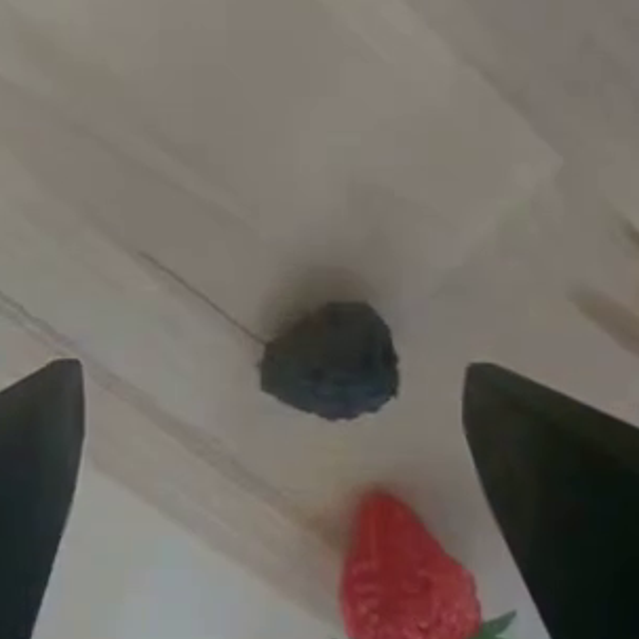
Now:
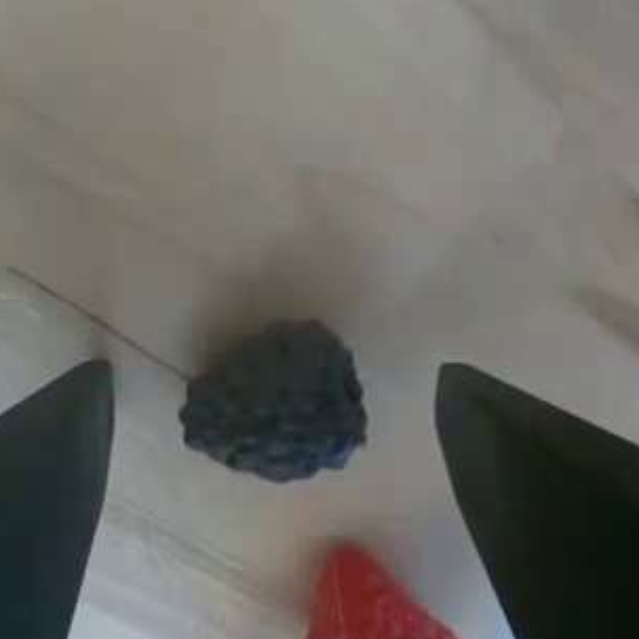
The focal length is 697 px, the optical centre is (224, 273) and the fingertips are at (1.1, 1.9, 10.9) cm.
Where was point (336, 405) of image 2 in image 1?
[376, 365]
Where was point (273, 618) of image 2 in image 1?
[316, 544]
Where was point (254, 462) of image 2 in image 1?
[310, 403]
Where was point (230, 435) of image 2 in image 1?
[293, 379]
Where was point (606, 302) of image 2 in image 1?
[600, 306]
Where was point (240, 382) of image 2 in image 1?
[301, 344]
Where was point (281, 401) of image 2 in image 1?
[332, 359]
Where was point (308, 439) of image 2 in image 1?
[352, 384]
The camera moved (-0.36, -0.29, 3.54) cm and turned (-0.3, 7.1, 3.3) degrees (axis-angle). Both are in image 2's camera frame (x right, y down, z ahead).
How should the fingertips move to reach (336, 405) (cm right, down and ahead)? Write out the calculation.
In image 1: (376, 365)
Lens distortion: small
Without the rotation = (376, 365) rotated by (0.3, -7.1, -3.3) degrees = (292, 353)
Disparity in y = 353 - 405 = -52 px
Pixels from centre = 353 - 273 = 80 px
Depth = (focal length * move down - pixels from centre * move ahead) / disparity = (697 * (-0.29) - 80 * 3.54) / (-52) = (-202.13 - 283.2) / (-52) = -485.33 / (-52) = 9.3 cm
Right of the camera = (x - centre x) * depth / focal length = (336 - 224) * 9.3 / 697 = 1.5 cm
Down from the camera = (y - centre y) * depth / focal length = (405 - 273) * 9.3 / 697 = 1.8 cm
From the fingertips = (right, down, depth) - fingertips = (1.5, 1.8, 9.3) - (1.1, 1.9, 10.9) = (0.4, -0.1, -1.6) cm
Is that point where the fingertips would close? yes
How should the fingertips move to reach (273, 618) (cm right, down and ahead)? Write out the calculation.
In image 1: (316, 544)
Lens distortion: small
Without the rotation = (316, 544) rotated by (0.3, -7.1, -3.3) degrees = (244, 534)
Disparity in y = 534 - 618 = -84 px
Pixels from centre = 534 - 273 = 261 px
Depth = (focal length * move down - pixels from centre * move ahead) / disparity = (697 * (-0.29) - 261 * 3.54) / (-84) = (-202.13 - 923.94) / (-84) = -1126.07 / (-84) = 13.4 cm
Right of the camera = (x - centre x) * depth / focal length = (273 - 224) * 13.4 / 697 = 0.9 cm
Down from the camera = (y - centre y) * depth / focal length = (618 - 273) * 13.4 / 697 = 6.6 cm
From the fingertips = (right, down, depth) - fingertips = (0.9, 6.6, 13.4) - (1.1, 1.9, 10.9) = (-0.2, 4.7, 2.5) cm
Is that point where the fingertips would close? no
